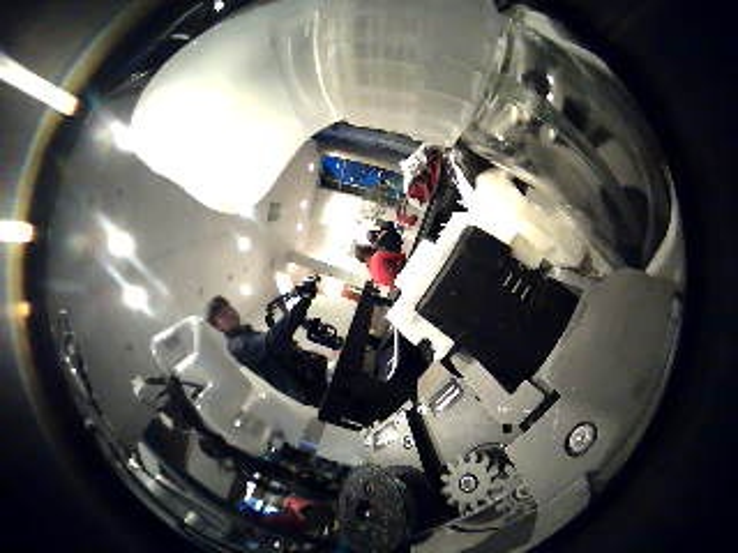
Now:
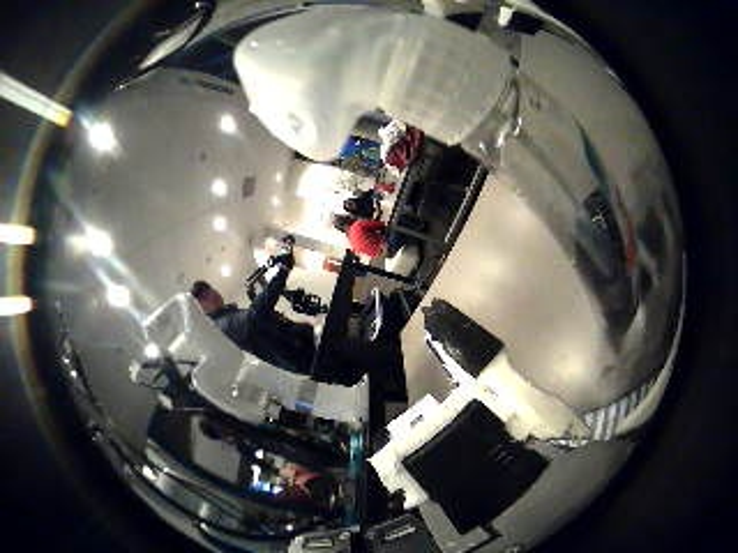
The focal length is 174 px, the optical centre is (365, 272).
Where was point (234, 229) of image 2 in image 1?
[257, 250]
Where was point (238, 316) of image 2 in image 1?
[254, 339]
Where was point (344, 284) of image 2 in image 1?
[363, 315]
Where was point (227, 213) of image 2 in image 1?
[251, 234]
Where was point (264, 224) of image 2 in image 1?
[287, 249]
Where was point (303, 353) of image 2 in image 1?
[314, 386]
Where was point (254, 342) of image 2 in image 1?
[268, 366]
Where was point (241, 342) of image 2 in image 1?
[254, 364]
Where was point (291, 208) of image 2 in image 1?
[315, 235]
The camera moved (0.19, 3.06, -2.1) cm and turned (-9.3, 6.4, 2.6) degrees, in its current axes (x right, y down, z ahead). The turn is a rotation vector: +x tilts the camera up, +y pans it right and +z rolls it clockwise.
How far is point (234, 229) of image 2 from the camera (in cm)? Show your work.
Match in image 1: (257, 250)
Lens distortion: too large to triangulate
Estimated depth ≈ 395.8 cm
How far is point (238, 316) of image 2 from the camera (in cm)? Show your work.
Match in image 1: (254, 339)
Lens distortion: too large to triangulate
Estimated depth ≈ 88.3 cm
